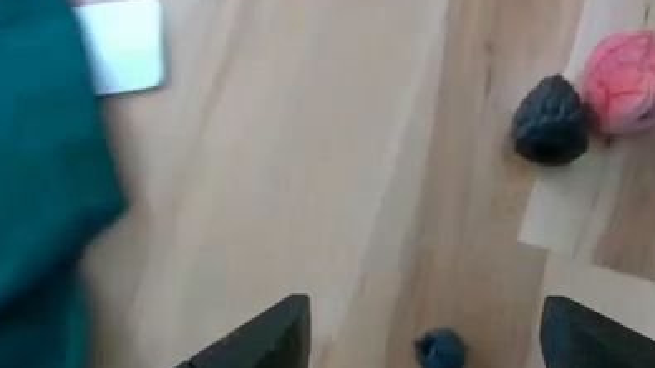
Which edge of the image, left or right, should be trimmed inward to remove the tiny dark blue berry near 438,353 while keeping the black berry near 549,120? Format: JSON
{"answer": "left"}

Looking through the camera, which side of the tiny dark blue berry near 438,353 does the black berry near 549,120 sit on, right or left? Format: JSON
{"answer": "right"}

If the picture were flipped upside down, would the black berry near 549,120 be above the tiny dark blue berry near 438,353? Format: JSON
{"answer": "no"}

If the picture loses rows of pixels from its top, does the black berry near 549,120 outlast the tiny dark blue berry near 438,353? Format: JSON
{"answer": "no"}

